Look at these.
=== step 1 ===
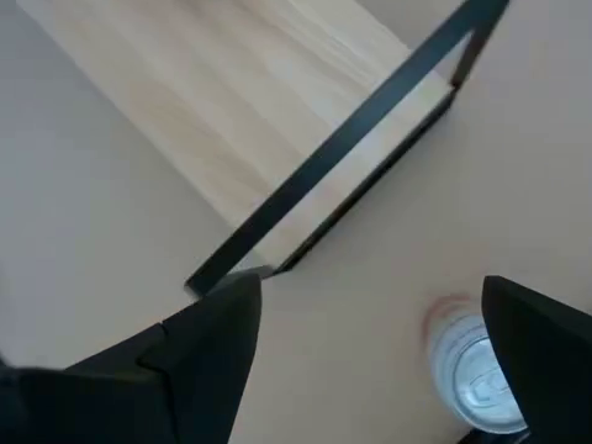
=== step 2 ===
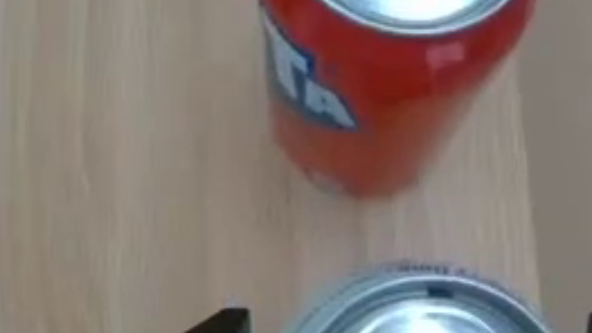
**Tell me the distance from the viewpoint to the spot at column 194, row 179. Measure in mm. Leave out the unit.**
241

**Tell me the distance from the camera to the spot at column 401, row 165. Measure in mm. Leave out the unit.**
211

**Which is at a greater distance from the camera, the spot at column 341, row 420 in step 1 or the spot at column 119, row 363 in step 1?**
spot at column 341, row 420 in step 1

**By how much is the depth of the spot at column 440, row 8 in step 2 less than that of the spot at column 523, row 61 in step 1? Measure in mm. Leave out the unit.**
161

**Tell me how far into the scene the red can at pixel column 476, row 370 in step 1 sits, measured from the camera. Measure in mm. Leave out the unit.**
202

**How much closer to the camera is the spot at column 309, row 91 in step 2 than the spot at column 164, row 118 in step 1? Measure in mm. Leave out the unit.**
146

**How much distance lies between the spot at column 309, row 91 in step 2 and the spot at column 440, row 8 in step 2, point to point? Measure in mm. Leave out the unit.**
39

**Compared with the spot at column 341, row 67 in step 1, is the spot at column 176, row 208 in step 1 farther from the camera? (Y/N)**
Y

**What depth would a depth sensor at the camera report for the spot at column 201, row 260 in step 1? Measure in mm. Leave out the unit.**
351

